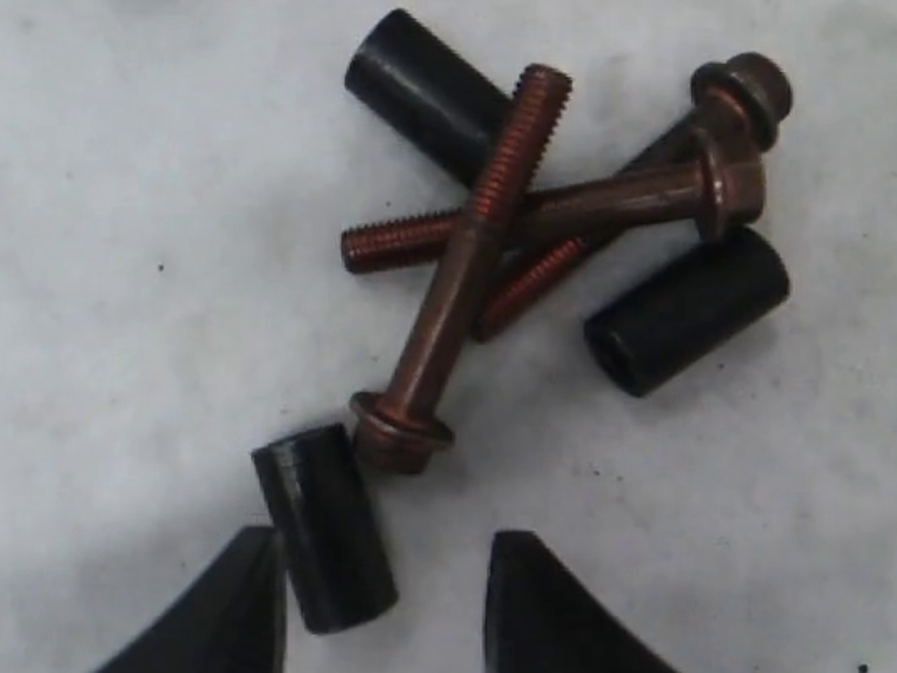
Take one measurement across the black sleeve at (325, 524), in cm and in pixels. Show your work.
Physical span ≈ 3.4 cm
Endpoints: (296, 432), (357, 624)
Span in pixels = sqrt((357 - 296)^2 + (624 - 432)^2) = 201 px
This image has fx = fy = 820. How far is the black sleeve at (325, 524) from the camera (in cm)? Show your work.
Depth = focal length * physical span / span in pixels = 820 * 3.4 / 201 = 13.9 cm
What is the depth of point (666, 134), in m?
0.157
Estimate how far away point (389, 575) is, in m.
0.149
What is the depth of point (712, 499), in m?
0.161
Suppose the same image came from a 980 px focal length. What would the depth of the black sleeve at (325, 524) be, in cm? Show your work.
Depth = focal length * physical span / span in pixels = 980 * 3.4 / 201 = 16.6 cm
